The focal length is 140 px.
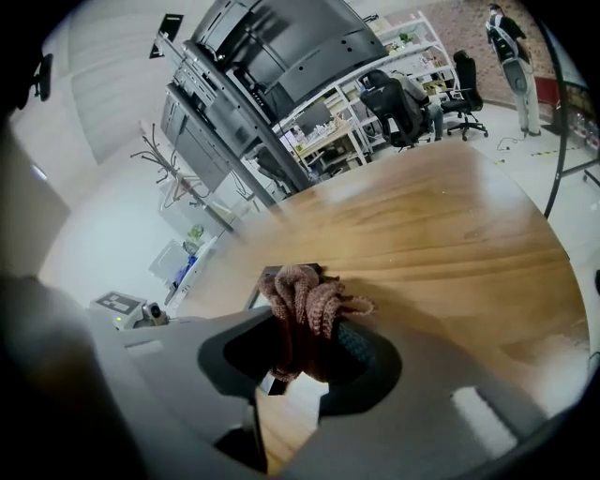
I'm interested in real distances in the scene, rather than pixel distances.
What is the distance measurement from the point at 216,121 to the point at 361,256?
0.774 meters

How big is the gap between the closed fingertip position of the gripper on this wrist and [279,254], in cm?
17.9

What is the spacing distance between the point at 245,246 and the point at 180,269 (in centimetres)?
90.3

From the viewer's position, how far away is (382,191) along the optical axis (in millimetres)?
218

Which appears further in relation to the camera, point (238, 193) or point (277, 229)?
point (238, 193)

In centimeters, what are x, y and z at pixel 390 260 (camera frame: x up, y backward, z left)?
(-2.2, -13.6, -9.3)

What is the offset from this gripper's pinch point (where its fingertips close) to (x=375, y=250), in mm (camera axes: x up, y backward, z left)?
(40, -49, -92)

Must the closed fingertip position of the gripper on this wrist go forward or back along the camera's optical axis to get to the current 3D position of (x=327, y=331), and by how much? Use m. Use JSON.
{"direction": "back", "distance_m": 0.029}

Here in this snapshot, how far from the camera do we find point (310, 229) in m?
0.274

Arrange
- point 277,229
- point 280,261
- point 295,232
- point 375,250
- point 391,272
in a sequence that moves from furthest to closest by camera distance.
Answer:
point 277,229
point 295,232
point 280,261
point 375,250
point 391,272

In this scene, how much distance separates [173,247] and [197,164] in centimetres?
66.4

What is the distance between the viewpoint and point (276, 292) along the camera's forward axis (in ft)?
0.315

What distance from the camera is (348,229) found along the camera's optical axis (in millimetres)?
210

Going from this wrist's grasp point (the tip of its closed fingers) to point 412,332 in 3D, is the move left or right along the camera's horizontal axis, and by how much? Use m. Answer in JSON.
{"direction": "right", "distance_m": 0.092}

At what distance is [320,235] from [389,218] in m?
0.113

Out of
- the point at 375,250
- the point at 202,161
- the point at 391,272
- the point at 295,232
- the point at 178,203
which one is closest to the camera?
the point at 391,272

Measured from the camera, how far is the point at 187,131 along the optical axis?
0.560m

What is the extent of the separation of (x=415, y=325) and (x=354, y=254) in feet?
0.338

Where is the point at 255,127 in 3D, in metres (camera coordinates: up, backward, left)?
(0.353, -0.370, 0.149)

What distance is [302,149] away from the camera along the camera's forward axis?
1997mm

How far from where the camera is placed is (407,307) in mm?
97

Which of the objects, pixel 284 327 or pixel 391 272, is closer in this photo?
pixel 284 327

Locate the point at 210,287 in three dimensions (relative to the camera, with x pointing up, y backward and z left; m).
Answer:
(-0.157, -0.406, 0.302)

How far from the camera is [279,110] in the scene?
398 millimetres

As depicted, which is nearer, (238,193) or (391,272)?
(391,272)

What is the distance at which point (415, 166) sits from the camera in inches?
8.12

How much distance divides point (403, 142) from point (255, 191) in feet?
5.385
